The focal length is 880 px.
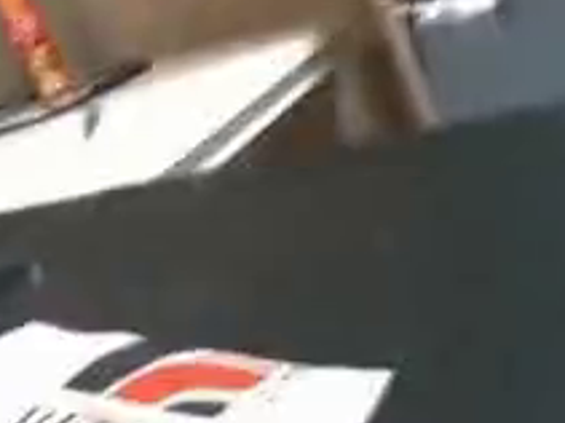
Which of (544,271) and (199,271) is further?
(199,271)

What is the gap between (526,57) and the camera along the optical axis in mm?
3760

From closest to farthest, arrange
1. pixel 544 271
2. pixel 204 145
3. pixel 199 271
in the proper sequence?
pixel 544 271 → pixel 199 271 → pixel 204 145

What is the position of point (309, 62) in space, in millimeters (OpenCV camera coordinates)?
(39, -197, 1204)

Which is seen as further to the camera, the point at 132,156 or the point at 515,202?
the point at 132,156

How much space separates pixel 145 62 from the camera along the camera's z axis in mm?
1585

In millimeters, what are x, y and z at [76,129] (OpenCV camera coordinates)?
(-286, -111, 1282)

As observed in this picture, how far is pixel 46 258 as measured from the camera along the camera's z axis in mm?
735

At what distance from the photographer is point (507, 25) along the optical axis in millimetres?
4342

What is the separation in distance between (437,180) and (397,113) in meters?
0.725

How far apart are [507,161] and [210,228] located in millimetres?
224

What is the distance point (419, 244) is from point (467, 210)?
1.57 inches

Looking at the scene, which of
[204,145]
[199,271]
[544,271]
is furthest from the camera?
[204,145]

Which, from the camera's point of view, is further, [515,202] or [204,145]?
[204,145]

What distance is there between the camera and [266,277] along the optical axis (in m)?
0.528

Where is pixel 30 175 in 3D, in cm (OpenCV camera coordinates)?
(-30.3, -4.1, 111.0)

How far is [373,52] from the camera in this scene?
1273mm

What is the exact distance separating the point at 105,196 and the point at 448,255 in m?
0.461

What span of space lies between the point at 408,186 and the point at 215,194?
20.0 centimetres

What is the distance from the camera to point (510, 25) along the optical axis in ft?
14.240

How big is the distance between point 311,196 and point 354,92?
751 millimetres

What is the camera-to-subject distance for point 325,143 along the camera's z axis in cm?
135.7

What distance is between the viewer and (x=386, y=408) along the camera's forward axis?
0.355m
